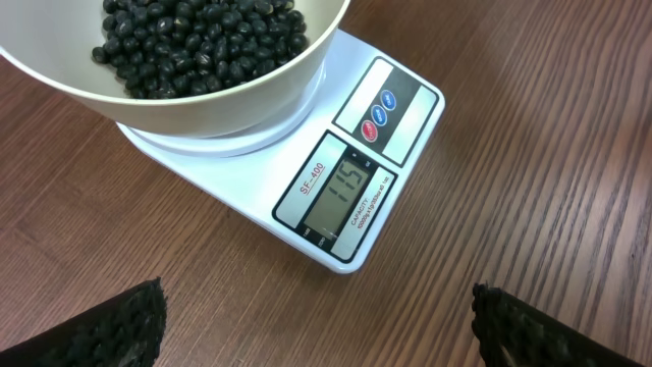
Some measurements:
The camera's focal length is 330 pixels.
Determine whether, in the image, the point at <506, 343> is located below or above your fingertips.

below

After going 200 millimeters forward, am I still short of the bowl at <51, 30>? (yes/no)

no

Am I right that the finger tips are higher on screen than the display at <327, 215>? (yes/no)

no

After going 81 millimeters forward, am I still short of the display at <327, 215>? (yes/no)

yes

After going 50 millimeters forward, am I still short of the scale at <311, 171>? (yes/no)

yes

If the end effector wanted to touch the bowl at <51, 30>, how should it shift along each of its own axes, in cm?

left 14.2; up 6.9; forward 11.6

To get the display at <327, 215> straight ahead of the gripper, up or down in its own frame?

down

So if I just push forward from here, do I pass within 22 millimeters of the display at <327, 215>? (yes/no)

no

